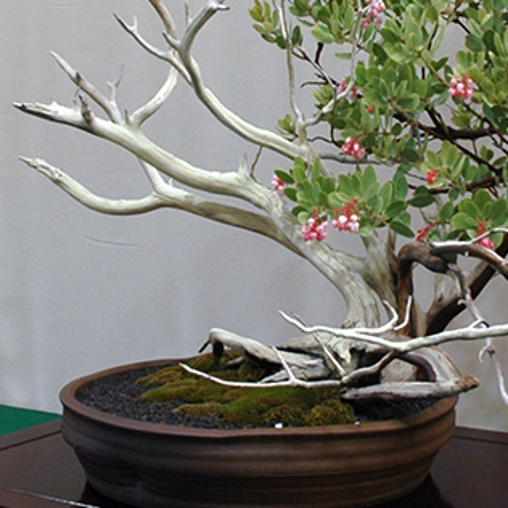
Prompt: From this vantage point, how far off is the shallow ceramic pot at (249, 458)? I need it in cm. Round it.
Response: About 170 cm.

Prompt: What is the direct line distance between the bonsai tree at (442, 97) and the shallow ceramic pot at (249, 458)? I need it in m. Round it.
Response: About 0.40 m.

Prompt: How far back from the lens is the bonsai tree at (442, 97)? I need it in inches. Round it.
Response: About 71 in.

